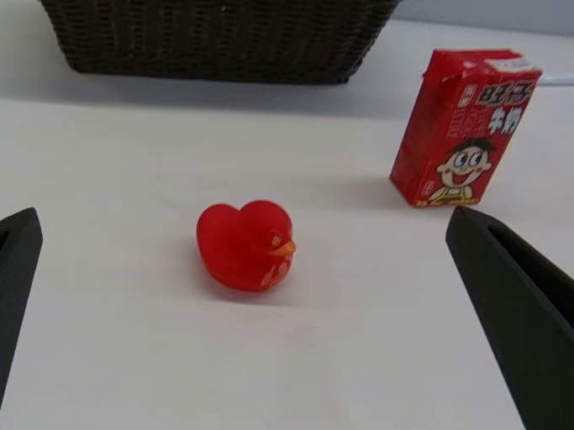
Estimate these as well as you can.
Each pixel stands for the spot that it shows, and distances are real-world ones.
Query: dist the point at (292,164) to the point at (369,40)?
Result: Close to 126 millimeters.
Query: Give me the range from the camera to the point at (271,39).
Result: I'd say 404 millimeters.
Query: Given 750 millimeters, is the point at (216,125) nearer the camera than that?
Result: yes
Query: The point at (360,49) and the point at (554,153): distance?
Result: My estimate is 160 millimeters.
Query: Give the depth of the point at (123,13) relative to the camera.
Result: Roughly 371 millimeters.
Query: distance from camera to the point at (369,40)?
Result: Roughly 420 millimeters from the viewpoint.
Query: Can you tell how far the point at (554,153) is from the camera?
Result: About 427 millimeters.
